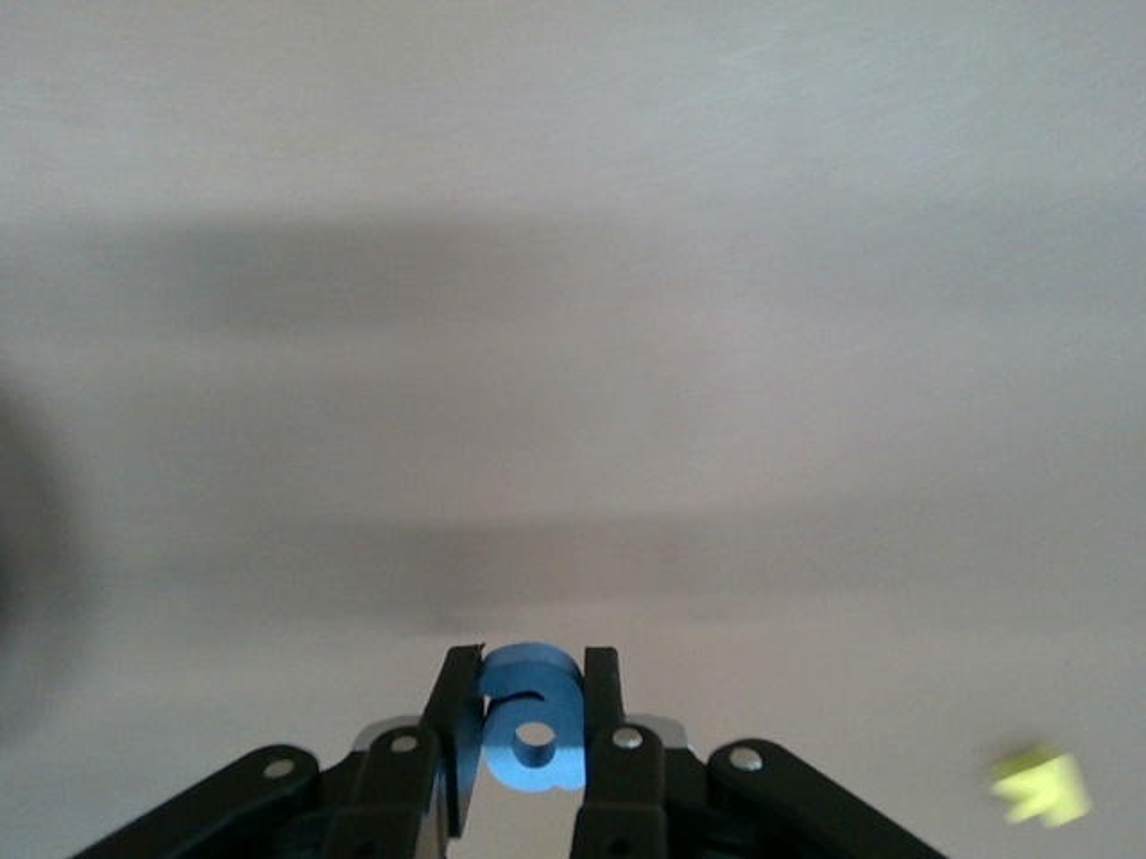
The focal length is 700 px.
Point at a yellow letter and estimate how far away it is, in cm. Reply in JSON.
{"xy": [1039, 788], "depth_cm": 26.4}
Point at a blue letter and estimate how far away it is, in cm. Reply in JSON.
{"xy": [529, 718], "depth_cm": 14.8}
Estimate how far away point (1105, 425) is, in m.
0.222
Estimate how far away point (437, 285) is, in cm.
19.7
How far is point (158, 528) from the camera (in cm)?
21.6
